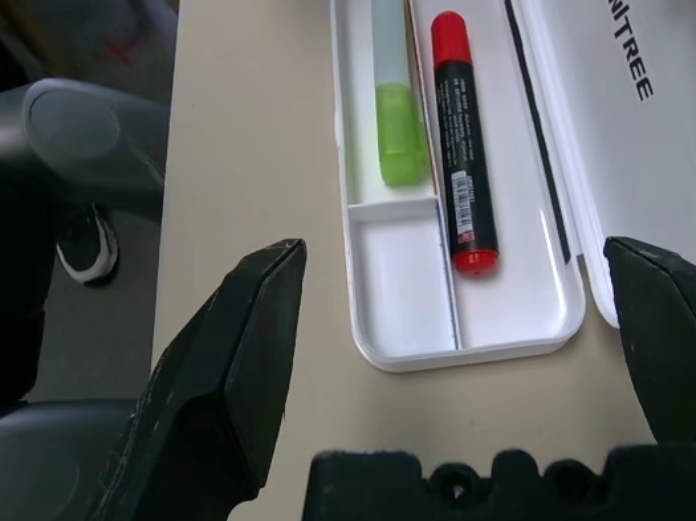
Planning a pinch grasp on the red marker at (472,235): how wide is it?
1.6 centimeters, roughly.
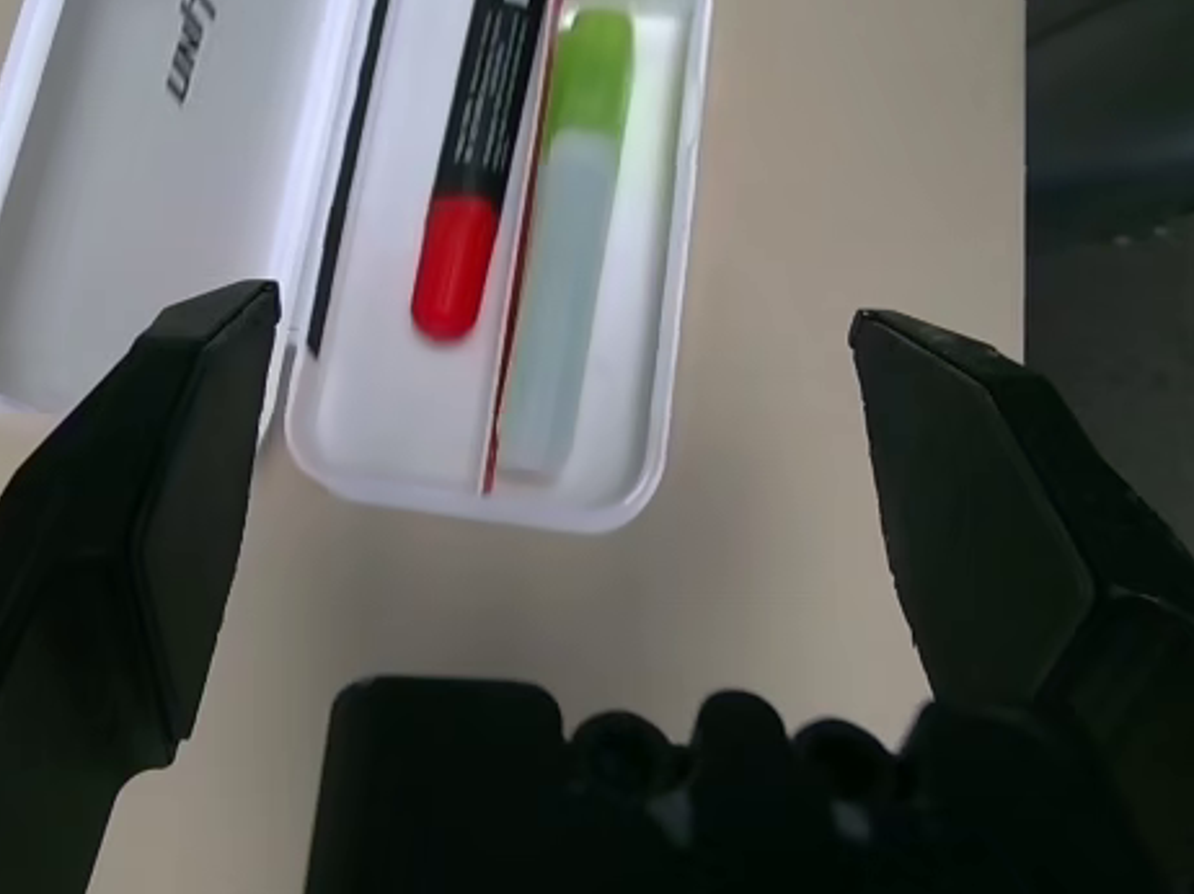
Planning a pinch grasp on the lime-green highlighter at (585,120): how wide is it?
1.7 centimeters, roughly.
